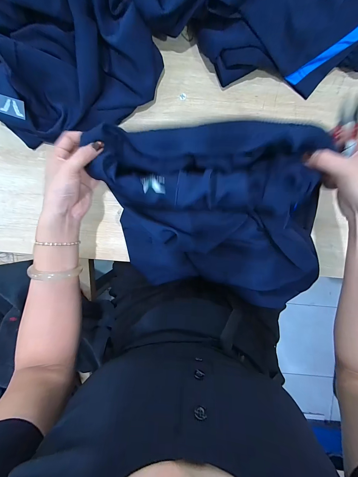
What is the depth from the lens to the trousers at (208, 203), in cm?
33.5
